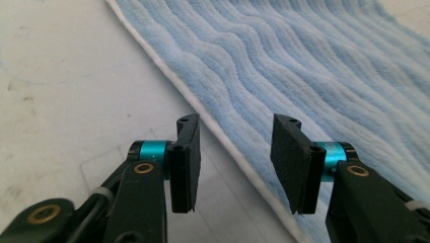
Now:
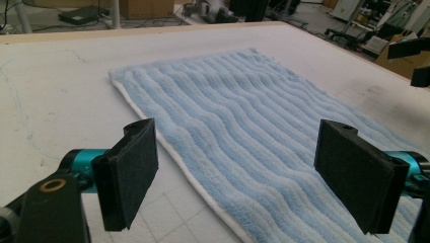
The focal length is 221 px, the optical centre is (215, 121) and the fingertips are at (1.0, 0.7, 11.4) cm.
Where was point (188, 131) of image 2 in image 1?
[196, 56]
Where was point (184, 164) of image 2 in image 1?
[191, 94]
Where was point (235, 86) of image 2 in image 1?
[263, 2]
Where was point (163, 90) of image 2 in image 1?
[167, 4]
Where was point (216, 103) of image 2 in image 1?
[233, 23]
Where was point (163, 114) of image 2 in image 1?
[165, 37]
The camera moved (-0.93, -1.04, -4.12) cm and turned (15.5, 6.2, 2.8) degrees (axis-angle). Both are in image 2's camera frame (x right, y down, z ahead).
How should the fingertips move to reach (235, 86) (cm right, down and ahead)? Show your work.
Same point in image 1: (263, 2)
Lens distortion: small
Corrected for the turn = (263, 2) rotated by (-15.5, -6.2, -2.8) degrees = (231, 71)
Shift in y = 71 - 86 = -15 px
Pixels from centre = 71 - 121 = -50 px
Depth = (focal length * move down - pixels from centre * move ahead) / shift = (221 * (-1.04) - (-50) * (-4.12)) / (-15) = (-229.84 - 206) / (-15) = -435.84 / (-15) = 29.1 cm
Right of the camera = (x - centre x) * depth / focal length = (235 - 215) * 29.1 / 221 = 2.6 cm
Down from the camera = (y - centre y) * depth / focal length = (86 - 121) * 29.1 / 221 = -4.6 cm
From the fingertips = (right, down, depth) - fingertips = (2.6, -4.6, 29.1) - (1.0, 0.7, 11.4) = (1.6, -5.3, 17.7) cm
If I closed now, would that point be between the fingertips? no
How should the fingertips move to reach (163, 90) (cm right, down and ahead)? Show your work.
Same point in image 1: (167, 4)
Lens distortion: small
Corrected for the turn = (167, 4) rotated by (-15.5, -6.2, -2.8) degrees = (143, 73)
Shift in x = 143 - 163 = -20 px
Pixels from centre = 143 - 215 = -72 px
Depth = (focal length * move right - pixels from centre * move ahead) / shift = (221 * (-0.93) - (-72) * (-4.12)) / (-20) = (-205.53 - 296.64) / (-20) = -502.17 / (-20) = 25.1 cm
Right of the camera = (x - centre x) * depth / focal length = (163 - 215) * 25.1 / 221 = -5.9 cm
Down from the camera = (y - centre y) * depth / focal length = (90 - 121) * 25.1 / 221 = -3.5 cm
From the fingertips = (right, down, depth) - fingertips = (-5.9, -3.5, 25.1) - (1.0, 0.7, 11.4) = (-6.9, -4.2, 13.7) cm
If I closed now, would that point be between the fingertips? no
